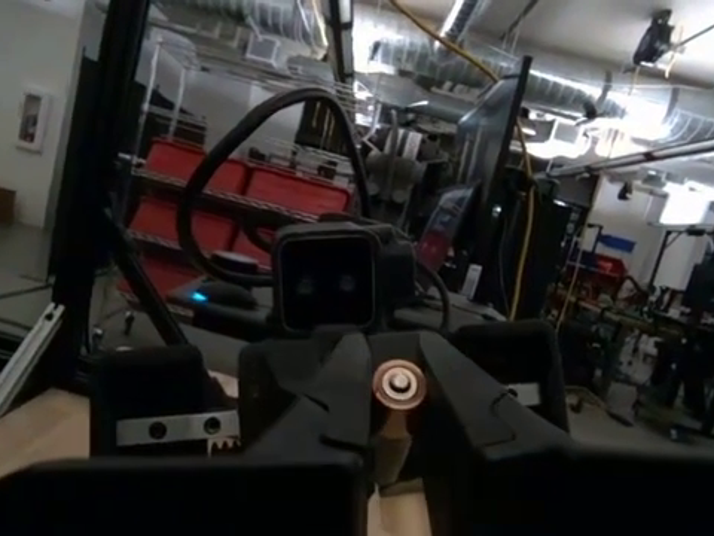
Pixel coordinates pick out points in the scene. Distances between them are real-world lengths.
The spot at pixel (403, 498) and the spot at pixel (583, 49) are 15 feet apart.
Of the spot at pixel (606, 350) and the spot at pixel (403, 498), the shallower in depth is the spot at pixel (403, 498).
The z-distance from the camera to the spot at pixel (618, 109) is 14 feet.
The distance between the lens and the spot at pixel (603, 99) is 14 feet.
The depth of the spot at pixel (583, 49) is 13 feet.
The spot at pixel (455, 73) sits 14 feet from the camera.
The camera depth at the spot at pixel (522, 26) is 13 feet.
